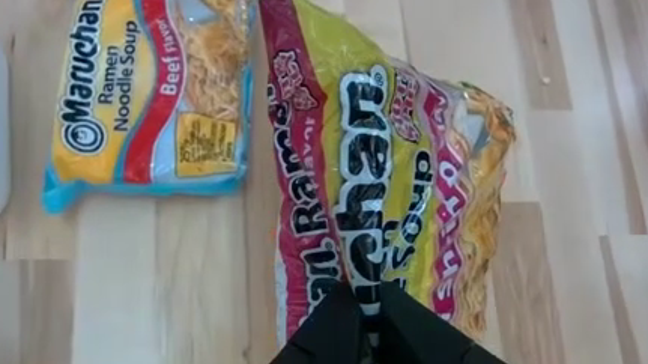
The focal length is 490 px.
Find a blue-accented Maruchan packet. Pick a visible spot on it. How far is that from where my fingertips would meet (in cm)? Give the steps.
Where the fingertips would meet: pixel (365, 307), depth ~ 11.0 cm
Blue-accented Maruchan packet: pixel (151, 134), depth ~ 27.5 cm
Ahead = object depth - fingertip depth = 27.5 - 11.0 = 16.5 cm
Right of the fingertips ~ -10.6 cm
Down from the fingertips ~ -6.9 cm
Total distance = sqrt(ahead**2 + right**2 + down**2) = sqrt(16.5**2 + (-10.6)**2 + (-6.9)**2) = 20.8 cm
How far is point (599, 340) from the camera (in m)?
0.33
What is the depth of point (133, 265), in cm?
28.7
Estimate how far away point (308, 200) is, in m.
0.11
